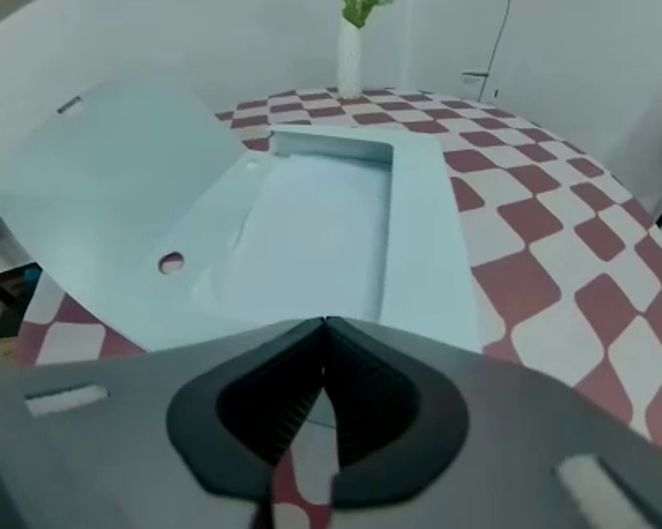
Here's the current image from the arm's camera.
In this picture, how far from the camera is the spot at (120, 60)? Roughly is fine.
0.55 meters.
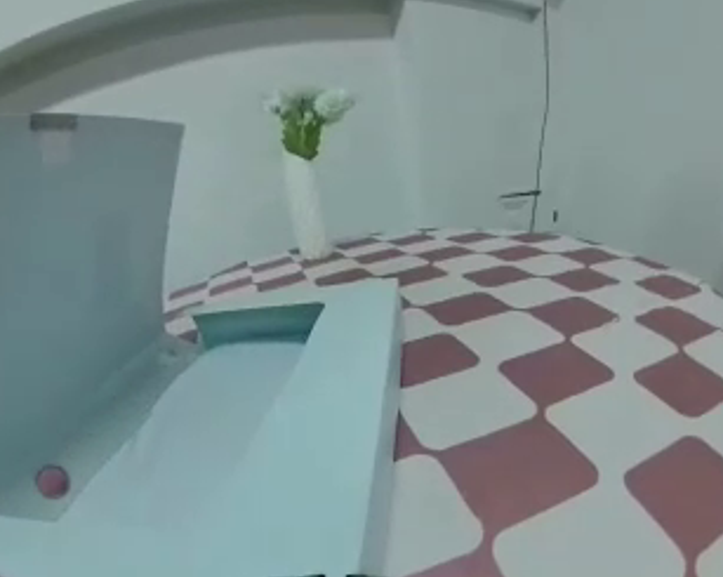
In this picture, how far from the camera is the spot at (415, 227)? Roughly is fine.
1.45 meters.
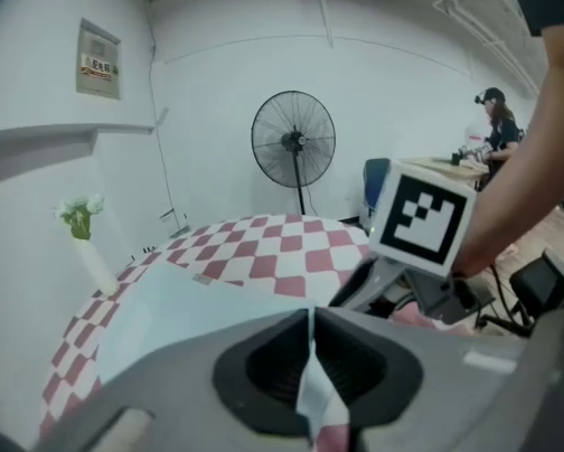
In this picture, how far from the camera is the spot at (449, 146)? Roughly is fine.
1.60 meters.
